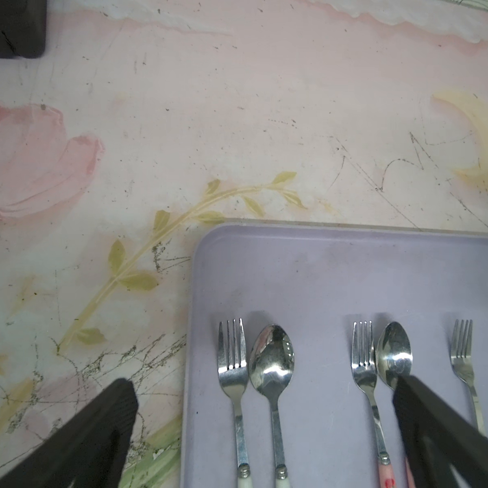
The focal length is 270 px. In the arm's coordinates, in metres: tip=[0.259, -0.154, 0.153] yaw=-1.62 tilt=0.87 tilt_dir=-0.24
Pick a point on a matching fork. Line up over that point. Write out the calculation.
Matching fork: pixel (233, 361)
Going straight down, the gripper lands at: (228, 372)
Error right in the image: about 0.004 m
Error up in the image: about 0.008 m
Image right, in the arm's axes = (cos(yaw), sin(yaw)) = (cos(-1.62), sin(-1.62)) = (-0.049, -0.999)
Image up, in the arm's axes = (-sin(yaw), cos(yaw)) = (0.999, -0.049)
Move = error right * image right + error up * image up = 0.004 * (-0.049, -0.999) + 0.008 * (0.999, -0.049) = (0.008, -0.004) m
Target = tip + move = (0.259, -0.154) + (0.008, -0.004) = (0.267, -0.158) m
Distance to move = sqrt(0.008^2 + (-0.004)^2) = 0.009 m
Already lined up (within 0.02 m)? 0.009 < 0.02, so yes
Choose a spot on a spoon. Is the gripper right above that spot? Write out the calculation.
Spoon: pixel (271, 363)
Going straight down, the gripper lands at: (228, 372)
Error right in the image: about 0.031 m
Error up in the image: about 0.007 m
Image right, in the arm's axes = (cos(yaw), sin(yaw)) = (cos(-1.62), sin(-1.62)) = (-0.049, -0.999)
Image up, in the arm's axes = (-sin(yaw), cos(yaw)) = (0.999, -0.049)
Move = error right * image right + error up * image up = 0.031 * (-0.049, -0.999) + 0.007 * (0.999, -0.049) = (0.005, -0.031) m
Target = tip + move = (0.259, -0.154) + (0.005, -0.031) = (0.264, -0.185) m
Distance to move = sqrt(0.005^2 + (-0.031)^2) = 0.031 m
Lined up (within 0.02 m)? 0.031 >= 0.02, so no
